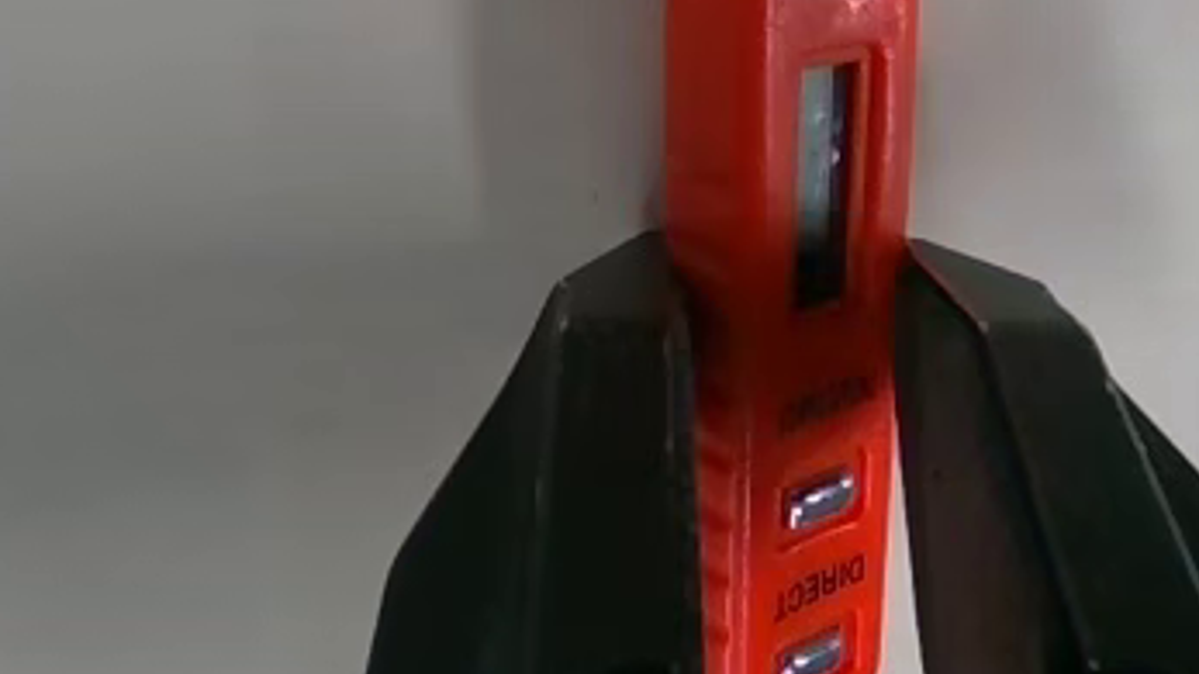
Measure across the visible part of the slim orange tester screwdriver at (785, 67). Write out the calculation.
Physical size ≈ 1.6 cm
Edges: (663, 65), (912, 71)
Apparent size = sqrt((912 - 663)^2 + (71 - 65)^2) = 249 px
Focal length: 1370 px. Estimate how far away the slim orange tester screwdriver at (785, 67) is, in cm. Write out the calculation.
Distance from the camera = focal length * physical size / apparent size = 1370 * 1.6 / 249 = 8.8 cm
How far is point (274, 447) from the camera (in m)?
0.099
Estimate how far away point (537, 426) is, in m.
0.073
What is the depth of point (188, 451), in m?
0.097
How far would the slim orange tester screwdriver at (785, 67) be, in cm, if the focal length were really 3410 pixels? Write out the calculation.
Distance from the camera = focal length * physical size / apparent size = 3410 * 1.6 / 249 = 21.9 cm
